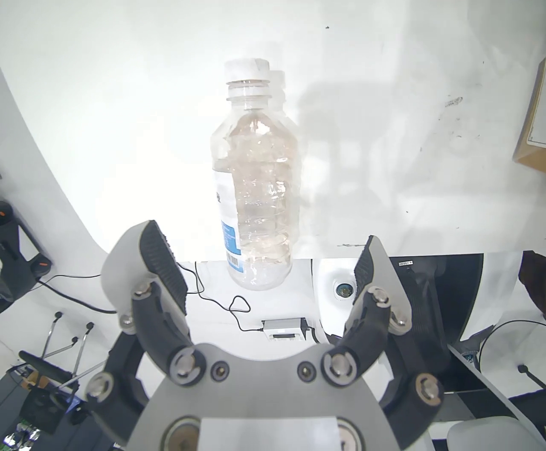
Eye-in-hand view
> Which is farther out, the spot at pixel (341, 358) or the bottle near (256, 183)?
the bottle near (256, 183)
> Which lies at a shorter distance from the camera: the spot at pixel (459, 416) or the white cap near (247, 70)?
the white cap near (247, 70)
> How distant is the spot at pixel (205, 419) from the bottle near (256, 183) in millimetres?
141 millimeters
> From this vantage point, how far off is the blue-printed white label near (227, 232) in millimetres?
169 millimeters
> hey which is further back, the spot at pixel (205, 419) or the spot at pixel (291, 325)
the spot at pixel (291, 325)
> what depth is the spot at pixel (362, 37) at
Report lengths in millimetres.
136 millimeters
